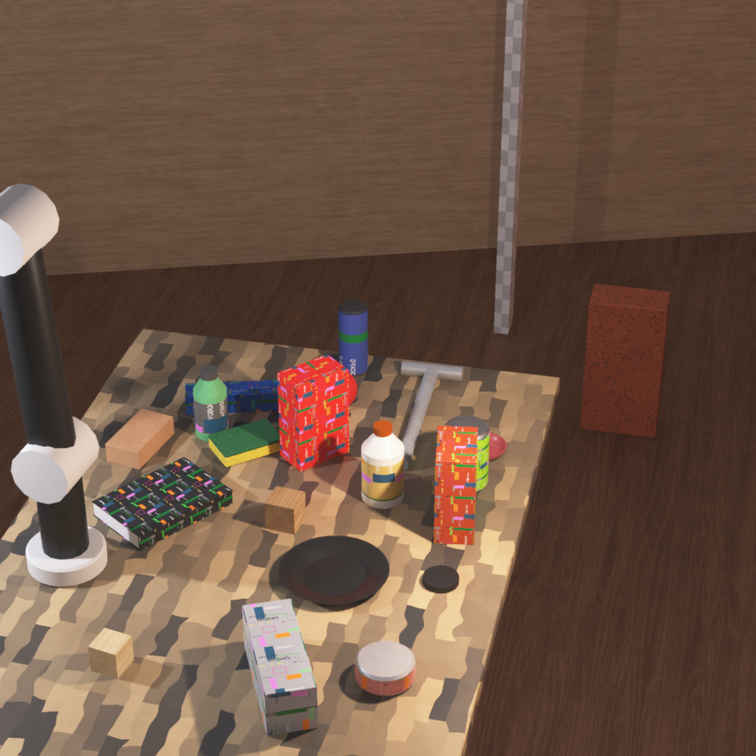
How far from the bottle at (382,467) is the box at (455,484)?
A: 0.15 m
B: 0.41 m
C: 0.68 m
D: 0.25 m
A
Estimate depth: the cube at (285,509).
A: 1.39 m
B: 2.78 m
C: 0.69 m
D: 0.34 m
B
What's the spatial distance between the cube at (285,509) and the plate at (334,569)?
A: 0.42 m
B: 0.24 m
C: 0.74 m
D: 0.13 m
D
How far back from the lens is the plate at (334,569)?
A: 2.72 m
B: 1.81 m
A
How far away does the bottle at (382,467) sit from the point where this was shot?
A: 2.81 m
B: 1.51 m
A
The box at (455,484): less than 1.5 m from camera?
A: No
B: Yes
A
